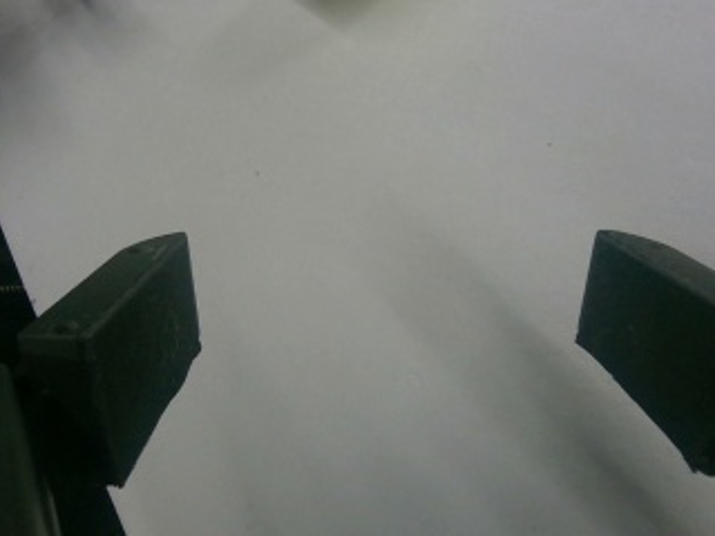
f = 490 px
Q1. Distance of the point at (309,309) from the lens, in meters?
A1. Around 0.164m

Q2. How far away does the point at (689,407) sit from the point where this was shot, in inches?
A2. Around 2.9in

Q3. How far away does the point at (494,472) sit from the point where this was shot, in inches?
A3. Around 4.9in

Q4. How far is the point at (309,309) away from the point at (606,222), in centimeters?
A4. Around 9.6cm

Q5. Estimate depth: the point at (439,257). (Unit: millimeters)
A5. Around 155mm

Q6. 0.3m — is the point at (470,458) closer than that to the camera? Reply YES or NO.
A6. YES

